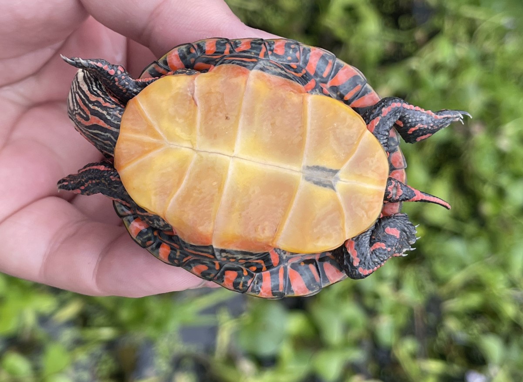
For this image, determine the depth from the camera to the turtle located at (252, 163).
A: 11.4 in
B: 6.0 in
B
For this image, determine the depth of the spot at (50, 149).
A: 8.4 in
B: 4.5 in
A
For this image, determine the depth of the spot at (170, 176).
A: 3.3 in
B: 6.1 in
B
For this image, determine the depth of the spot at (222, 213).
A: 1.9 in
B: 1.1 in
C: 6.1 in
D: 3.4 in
C
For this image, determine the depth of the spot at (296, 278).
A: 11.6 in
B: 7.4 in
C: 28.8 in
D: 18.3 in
B
